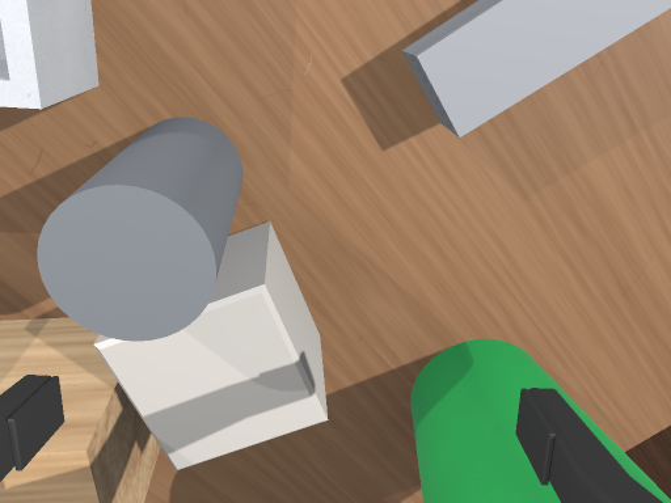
Tell me how far it is between the block at [230, 360] and the cup at [482, 427]. Report lengths in centimeters.
8
What distance is the block at [230, 360] from the camera at, in centimeters?
15
Estimate how far from the lens pixel [586, 376] is. Report lengths in centimeters.
22
How much greater is the camera distance to the cup at [482, 427] than to the cylinder at [144, 233], in centimeters?
6
For this image, determine the depth of pixel [617, 358]. Report lengths in centimeters.
22
How much distance separates the camera from pixel [338, 472], in centimeters?
24
Checking: how far is pixel [565, 248] from my camera right now, in centimeters?
20
Can you measure pixel [38, 487] to pixel [565, 248], in centimeters?
18
